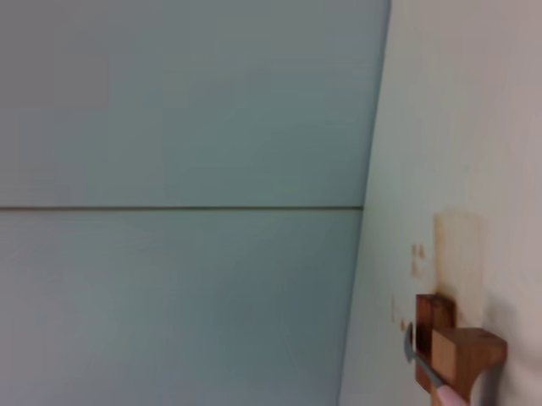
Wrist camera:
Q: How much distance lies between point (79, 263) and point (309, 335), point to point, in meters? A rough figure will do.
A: 0.28 m.
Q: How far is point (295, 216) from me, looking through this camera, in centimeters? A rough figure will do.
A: 57 cm.
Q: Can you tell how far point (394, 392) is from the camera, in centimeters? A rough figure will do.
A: 46 cm.
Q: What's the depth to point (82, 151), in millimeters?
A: 521 mm.
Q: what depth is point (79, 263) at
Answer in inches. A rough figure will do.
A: 22 in.
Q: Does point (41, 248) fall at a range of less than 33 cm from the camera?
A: No.
